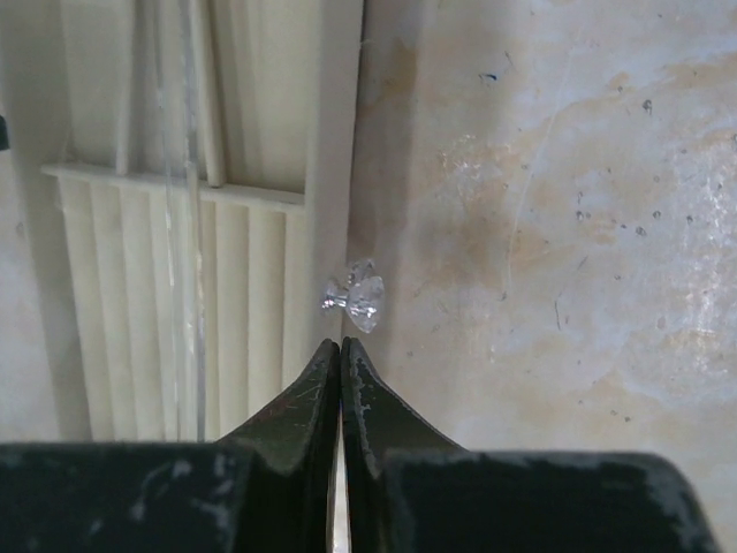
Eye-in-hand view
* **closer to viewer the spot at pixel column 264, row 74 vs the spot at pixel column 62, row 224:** spot at pixel column 264, row 74
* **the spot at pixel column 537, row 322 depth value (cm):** 20
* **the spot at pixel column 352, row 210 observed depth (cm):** 22
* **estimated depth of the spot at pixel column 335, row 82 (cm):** 17
